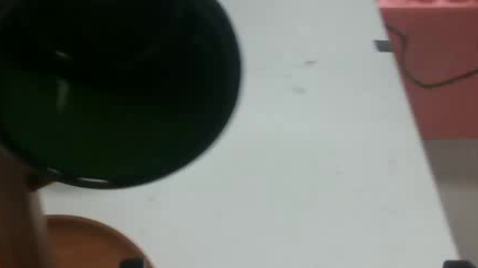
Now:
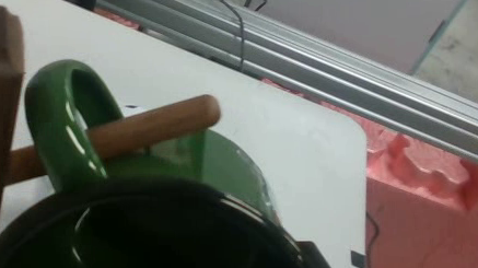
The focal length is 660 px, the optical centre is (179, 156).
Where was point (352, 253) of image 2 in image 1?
[376, 42]
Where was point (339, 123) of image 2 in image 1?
out of view
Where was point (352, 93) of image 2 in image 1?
out of view
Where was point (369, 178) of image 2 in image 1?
[385, 9]
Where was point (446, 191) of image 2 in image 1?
out of view
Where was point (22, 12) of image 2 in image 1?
out of view
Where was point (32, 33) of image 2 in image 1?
out of view
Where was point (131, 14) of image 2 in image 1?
out of view
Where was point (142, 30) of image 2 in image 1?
out of view
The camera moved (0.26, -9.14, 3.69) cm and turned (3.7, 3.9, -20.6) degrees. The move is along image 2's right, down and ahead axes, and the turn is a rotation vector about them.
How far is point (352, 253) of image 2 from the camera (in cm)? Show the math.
In image 1: (376, 42)
Lens distortion: small
Corrected for the turn = (376, 42) rotated by (-3.7, -3.9, 20.6) degrees = (347, 153)
Shift in y = 153 − 253 = -100 px
Pixels from centre = 153 − 156 = -3 px
Depth = (focal length × move down − pixels from centre × move ahead) / shift = (660 × (-9.14) − (-3) × 3.69) / (-100) = (-6032.4 − (-11.07)) / (-100) = -6021.33 / (-100) = 60.2 cm
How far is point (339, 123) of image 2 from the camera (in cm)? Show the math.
In image 1: out of view, so can't triangulate
Depth ≈ 73.8 cm
